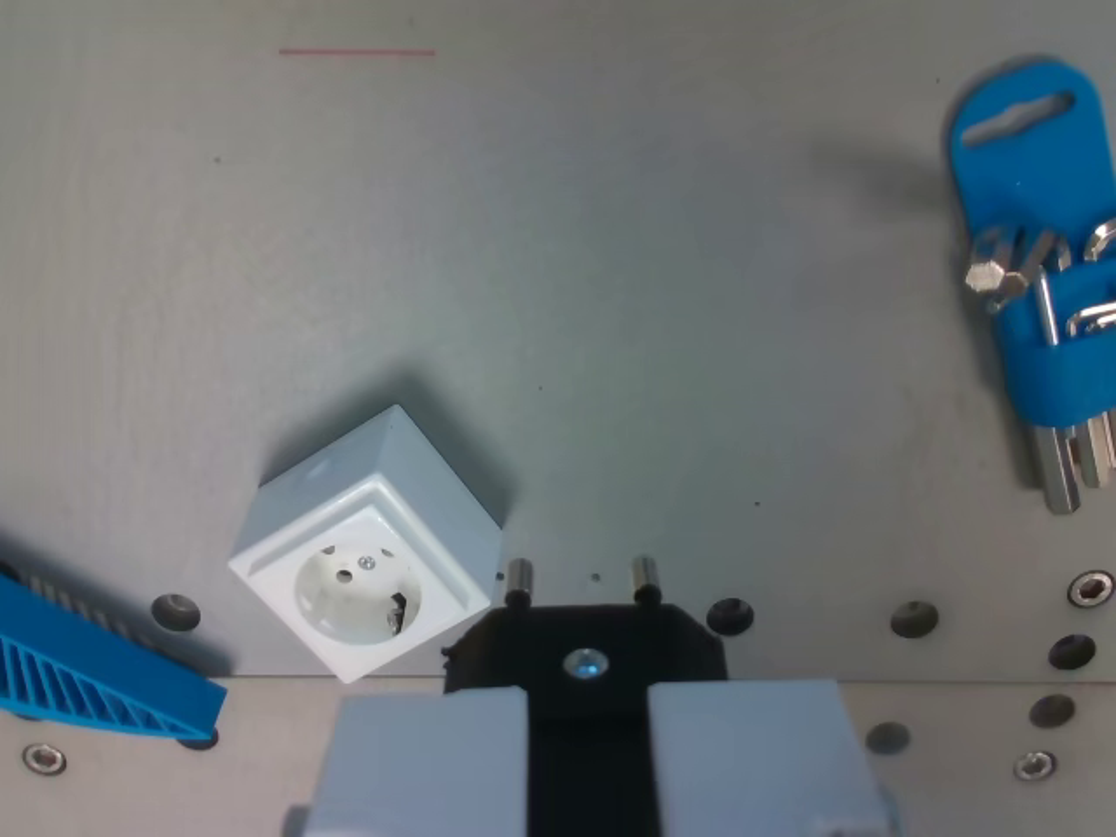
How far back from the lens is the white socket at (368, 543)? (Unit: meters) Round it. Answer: 0.33
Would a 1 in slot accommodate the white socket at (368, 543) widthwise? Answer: No
